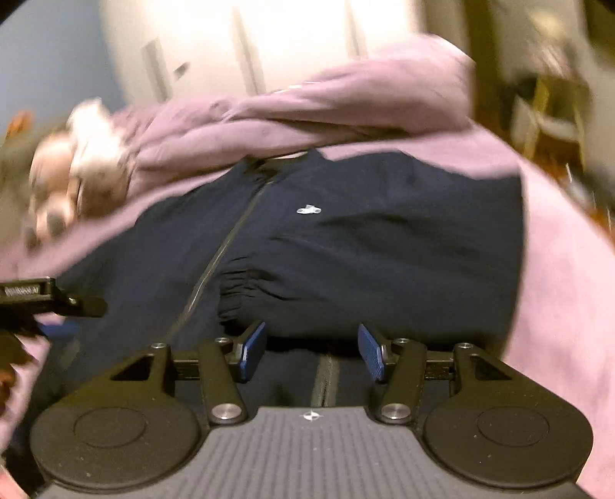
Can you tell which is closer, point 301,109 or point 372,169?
point 372,169

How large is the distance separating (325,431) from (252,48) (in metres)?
2.34

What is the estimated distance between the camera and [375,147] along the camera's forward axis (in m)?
0.58

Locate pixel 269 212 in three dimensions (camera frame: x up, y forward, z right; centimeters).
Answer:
(7.3, 42.5, -6.4)

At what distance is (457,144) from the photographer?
1.715 feet

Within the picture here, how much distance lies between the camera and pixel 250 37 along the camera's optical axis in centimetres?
161.7

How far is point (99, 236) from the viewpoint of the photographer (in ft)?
2.07

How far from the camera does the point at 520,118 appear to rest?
4.828 feet

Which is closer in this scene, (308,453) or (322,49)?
(308,453)

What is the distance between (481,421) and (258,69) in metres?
2.33

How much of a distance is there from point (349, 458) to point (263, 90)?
7.648ft

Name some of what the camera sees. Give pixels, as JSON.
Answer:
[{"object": "bed", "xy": [557, 307]}]

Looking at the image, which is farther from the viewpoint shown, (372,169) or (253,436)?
(372,169)

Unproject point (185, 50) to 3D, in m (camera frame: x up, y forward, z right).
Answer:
(1.681, 1.660, -1.014)

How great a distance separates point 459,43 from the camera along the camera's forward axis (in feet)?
7.83

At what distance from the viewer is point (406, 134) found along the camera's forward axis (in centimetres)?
60.8

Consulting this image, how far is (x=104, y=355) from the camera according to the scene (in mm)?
254

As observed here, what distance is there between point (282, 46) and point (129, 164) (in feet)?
5.27
